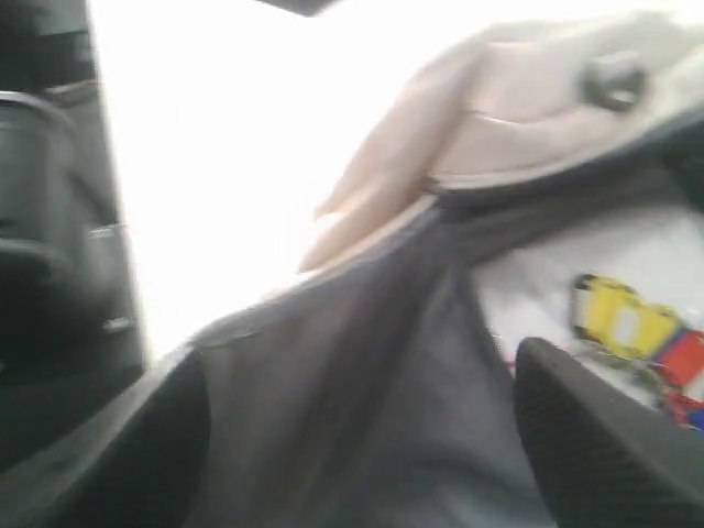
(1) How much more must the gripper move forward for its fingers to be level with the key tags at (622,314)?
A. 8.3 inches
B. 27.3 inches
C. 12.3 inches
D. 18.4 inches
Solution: A
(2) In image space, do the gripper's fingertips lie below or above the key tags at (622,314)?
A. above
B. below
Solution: B
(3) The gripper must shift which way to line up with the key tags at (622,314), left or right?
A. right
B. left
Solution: A
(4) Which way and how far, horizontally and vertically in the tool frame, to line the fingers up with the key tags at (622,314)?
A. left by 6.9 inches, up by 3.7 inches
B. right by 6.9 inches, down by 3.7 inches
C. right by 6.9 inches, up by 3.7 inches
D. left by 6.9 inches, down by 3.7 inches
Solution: B
